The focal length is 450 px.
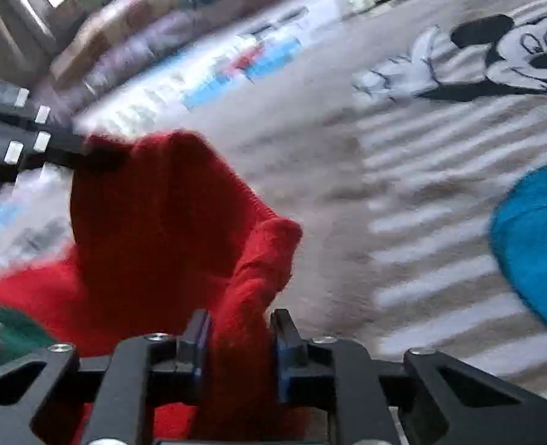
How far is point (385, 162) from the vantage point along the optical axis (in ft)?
0.820

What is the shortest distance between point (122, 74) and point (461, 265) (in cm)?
122.6

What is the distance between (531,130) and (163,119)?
512mm

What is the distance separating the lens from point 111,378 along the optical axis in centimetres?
7.6

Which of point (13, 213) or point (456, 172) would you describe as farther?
point (13, 213)

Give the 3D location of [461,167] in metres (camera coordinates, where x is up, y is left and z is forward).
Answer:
(0.027, -0.094, 0.211)

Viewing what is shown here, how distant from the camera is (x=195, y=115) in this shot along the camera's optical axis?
528mm

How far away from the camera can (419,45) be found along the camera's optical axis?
1.147ft

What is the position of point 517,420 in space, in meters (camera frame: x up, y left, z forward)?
(-0.031, -0.038, 0.058)

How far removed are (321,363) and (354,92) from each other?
0.283m

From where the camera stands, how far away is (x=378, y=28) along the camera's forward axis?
0.436 m

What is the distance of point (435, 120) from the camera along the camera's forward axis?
25.4 centimetres

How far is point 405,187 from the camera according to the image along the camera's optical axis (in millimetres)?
223

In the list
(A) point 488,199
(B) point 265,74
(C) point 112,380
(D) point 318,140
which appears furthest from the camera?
(B) point 265,74

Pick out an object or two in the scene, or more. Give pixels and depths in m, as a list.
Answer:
- red garment [173,223]: 0.180 m

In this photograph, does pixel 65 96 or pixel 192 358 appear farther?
pixel 65 96

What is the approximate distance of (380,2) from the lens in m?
0.518

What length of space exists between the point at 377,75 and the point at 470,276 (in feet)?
0.759
